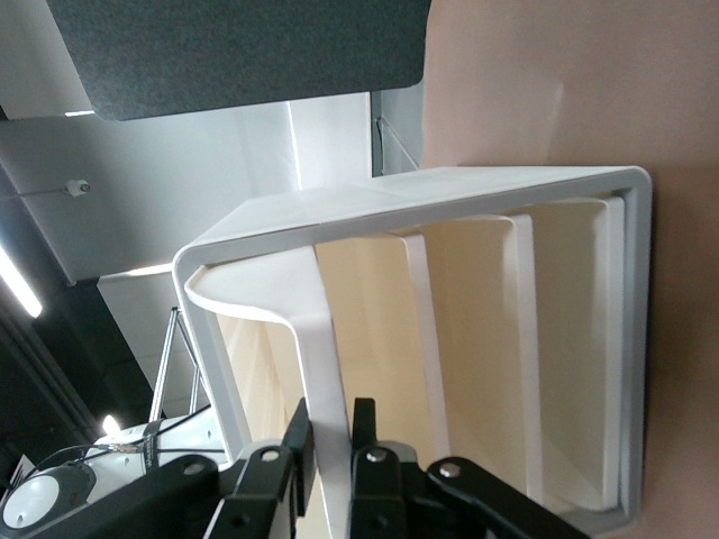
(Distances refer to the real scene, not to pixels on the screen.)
straight-line distance pixel (695, 471) to pixel (91, 83): 2.916 m
pixel (309, 212) range from camera: 0.297 m
measured distance pixel (585, 383) to pixel (421, 197): 0.199 m
d(pixel (309, 212), pixel (165, 459)): 0.540 m
